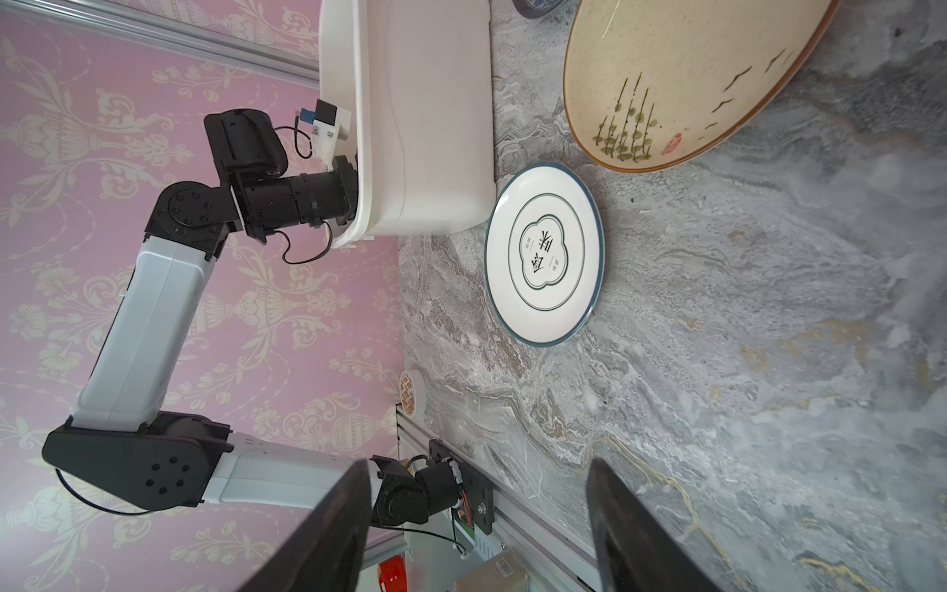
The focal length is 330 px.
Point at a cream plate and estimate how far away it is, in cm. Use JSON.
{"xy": [691, 77], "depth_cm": 23.2}
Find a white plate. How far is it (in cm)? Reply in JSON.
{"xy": [546, 255], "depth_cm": 35.8}
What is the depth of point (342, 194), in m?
0.43
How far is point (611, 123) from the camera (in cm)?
28.1
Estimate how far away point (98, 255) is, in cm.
56.4
